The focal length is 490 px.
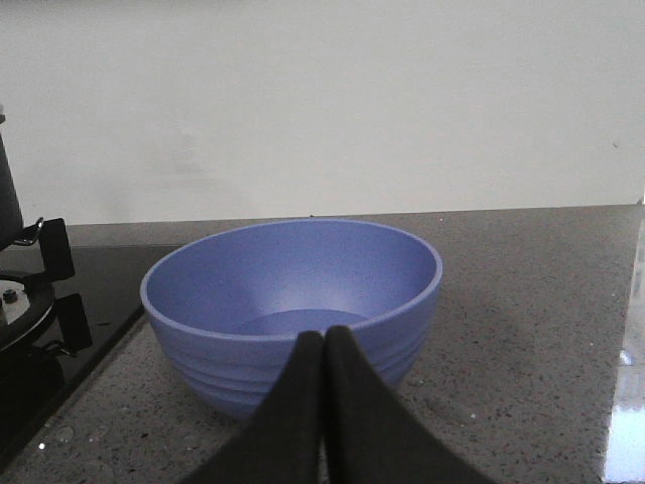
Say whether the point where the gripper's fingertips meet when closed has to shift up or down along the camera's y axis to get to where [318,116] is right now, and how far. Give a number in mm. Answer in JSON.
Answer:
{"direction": "up", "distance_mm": 163}

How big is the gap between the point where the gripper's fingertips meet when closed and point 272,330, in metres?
0.192

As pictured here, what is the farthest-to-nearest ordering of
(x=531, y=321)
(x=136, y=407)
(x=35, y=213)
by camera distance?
(x=35, y=213)
(x=531, y=321)
(x=136, y=407)

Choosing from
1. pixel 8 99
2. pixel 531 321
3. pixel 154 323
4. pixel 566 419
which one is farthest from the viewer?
pixel 8 99

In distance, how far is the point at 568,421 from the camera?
239mm

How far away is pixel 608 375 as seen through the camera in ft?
0.891

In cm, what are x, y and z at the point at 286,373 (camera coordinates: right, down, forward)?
(-0.7, 2.6, 9.1)

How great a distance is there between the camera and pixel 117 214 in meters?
0.609

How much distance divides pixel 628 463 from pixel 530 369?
72 mm

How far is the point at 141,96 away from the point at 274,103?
5.95 inches

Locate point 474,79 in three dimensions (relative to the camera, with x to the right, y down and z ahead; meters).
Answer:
(0.159, -0.164, 0.535)

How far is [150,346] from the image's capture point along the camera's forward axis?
32.8cm

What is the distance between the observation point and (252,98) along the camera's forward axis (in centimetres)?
55.8

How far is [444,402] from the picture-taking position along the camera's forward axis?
0.256 metres

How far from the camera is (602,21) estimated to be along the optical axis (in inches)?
19.87

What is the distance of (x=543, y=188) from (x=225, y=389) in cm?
48.3

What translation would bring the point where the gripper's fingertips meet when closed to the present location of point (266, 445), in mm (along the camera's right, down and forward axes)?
(-9, -2, -48)

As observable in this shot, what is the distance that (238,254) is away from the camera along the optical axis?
0.315m

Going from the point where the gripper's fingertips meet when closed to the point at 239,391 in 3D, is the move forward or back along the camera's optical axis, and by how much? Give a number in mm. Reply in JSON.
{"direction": "forward", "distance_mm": 84}

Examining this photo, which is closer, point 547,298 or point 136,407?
point 136,407

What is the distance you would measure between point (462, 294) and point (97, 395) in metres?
0.253

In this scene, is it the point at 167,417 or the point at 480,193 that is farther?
the point at 480,193

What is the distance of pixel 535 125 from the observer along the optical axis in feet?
1.795

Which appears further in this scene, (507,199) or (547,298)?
(507,199)

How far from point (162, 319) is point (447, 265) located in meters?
0.283

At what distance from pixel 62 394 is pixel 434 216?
0.398 meters

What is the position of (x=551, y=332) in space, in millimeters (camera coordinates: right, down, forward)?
(143, 64, 316)
